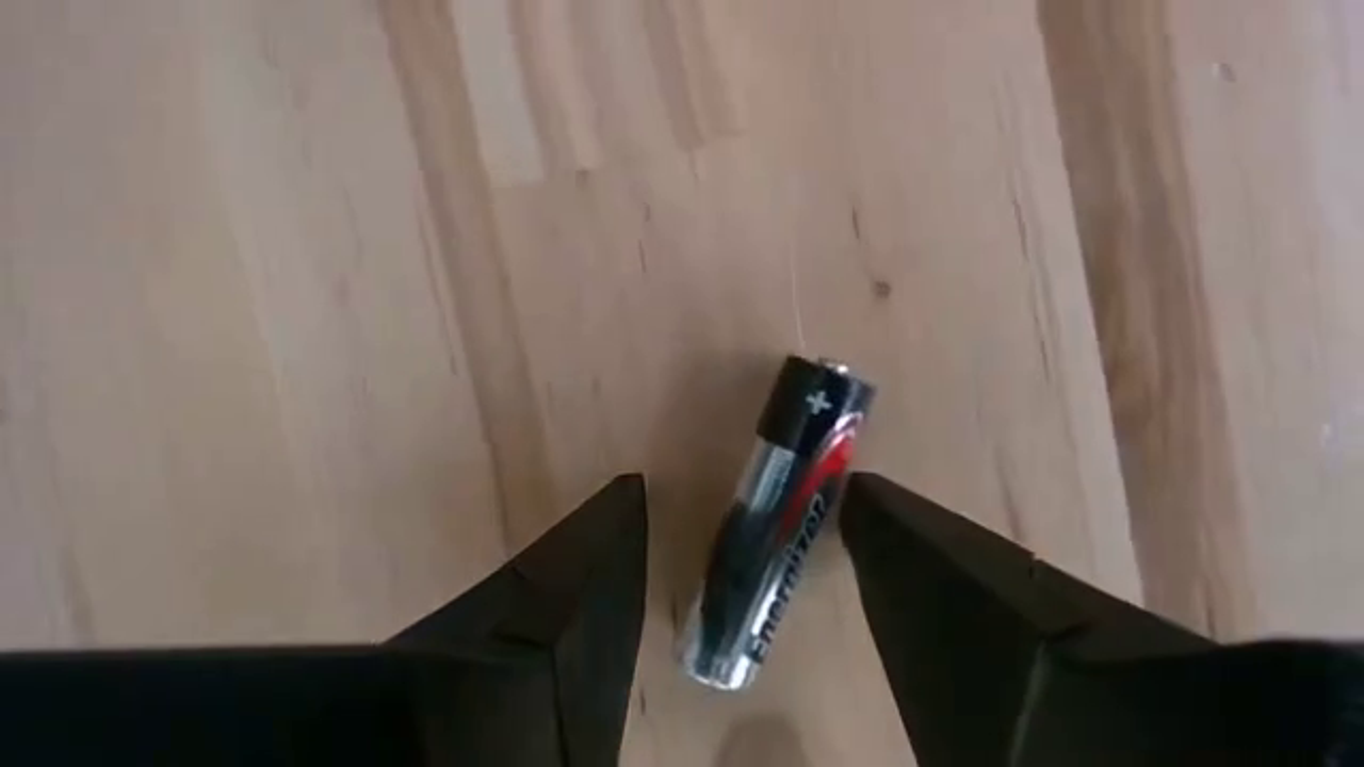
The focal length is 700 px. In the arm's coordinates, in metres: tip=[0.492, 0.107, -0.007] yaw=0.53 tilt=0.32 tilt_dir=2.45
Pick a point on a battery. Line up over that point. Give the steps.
Battery: at (813, 418)
Going straight down, the gripper lands at: (763, 502)
Error right in the image: about 0.007 m
Error up in the image: about 0.016 m
Image right, in the arm's axes = (cos(yaw), sin(yaw)) = (cos(0.53), sin(0.53)) = (0.863, 0.506)
Image up, in the arm's axes = (-sin(yaw), cos(yaw)) = (-0.506, 0.863)
Move = error right * image right + error up * image up = 0.007 * (0.863, 0.506) + 0.016 * (-0.506, 0.863) = (-0.002, 0.017) m
Target = tip + move = (0.492, 0.107) + (-0.002, 0.017) = (0.490, 0.124) m
Distance to move = sqrt((-0.002)^2 + 0.017^2) = 0.017 m
Lined up before the move (within 0.02 m)? 0.017 < 0.02, so yes
